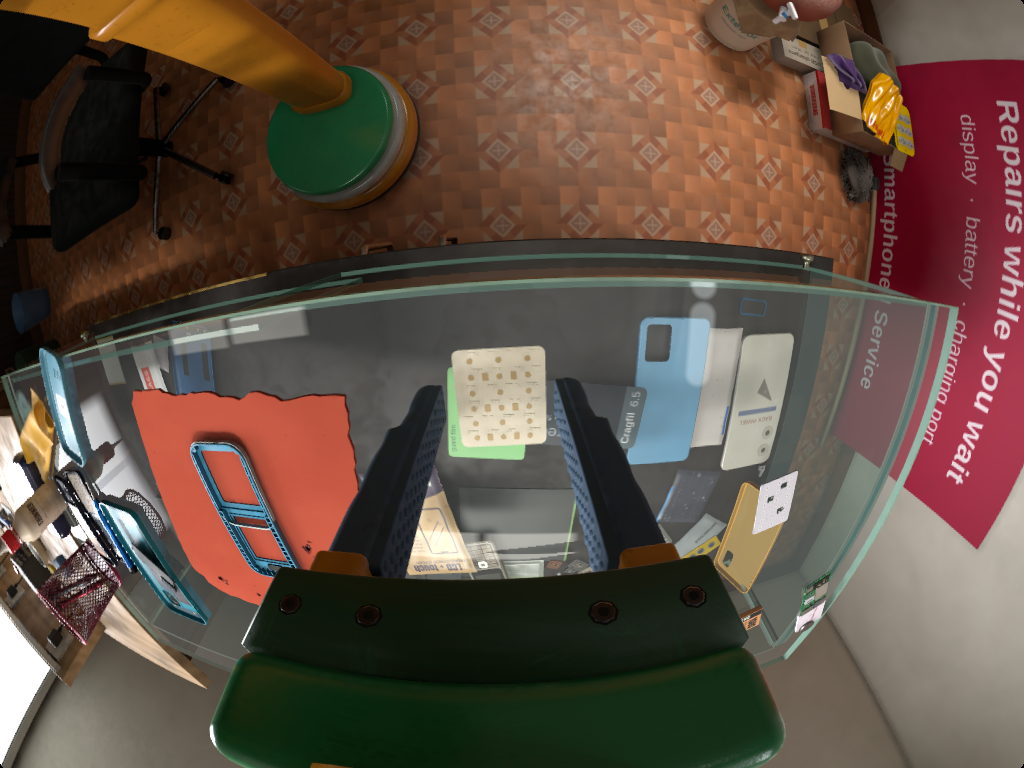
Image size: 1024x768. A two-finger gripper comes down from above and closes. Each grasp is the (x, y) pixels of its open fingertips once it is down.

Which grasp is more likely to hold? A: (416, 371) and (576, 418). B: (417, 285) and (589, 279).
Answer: A

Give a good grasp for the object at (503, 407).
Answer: [[441, 376], [560, 372]]

